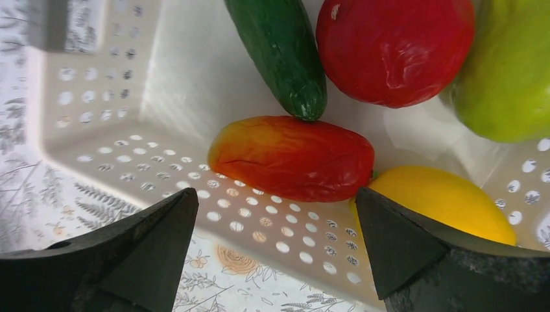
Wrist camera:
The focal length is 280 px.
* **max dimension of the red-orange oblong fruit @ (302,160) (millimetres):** 105
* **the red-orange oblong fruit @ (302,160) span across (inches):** 2.0
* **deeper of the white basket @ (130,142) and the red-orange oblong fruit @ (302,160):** white basket
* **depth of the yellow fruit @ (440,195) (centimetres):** 15.3
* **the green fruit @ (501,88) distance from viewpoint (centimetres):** 13.2
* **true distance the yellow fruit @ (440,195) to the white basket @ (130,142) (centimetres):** 21.1
